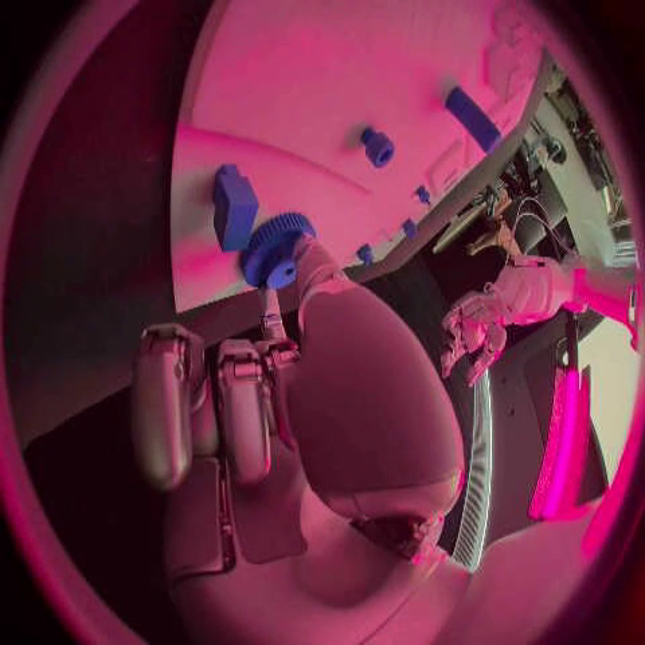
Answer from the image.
whether the spot at pixel 368,218 is farther from the viewer than the spot at pixel 269,249
=> yes
Along the viewing direction, how far away is the spot at pixel 191,307? In cm, please. No need to be exact. Number only.
=> 12
At what distance from the camera does the spot at pixel 289,183 appear? In cm, please. No need to be exact. Number only.
=> 9
closest to cam between the spot at pixel 226,293 and the spot at pixel 254,198?
=> spot at pixel 254,198
depth of the spot at pixel 196,309
In cm, please. No need to be exact. Number only.
=> 14
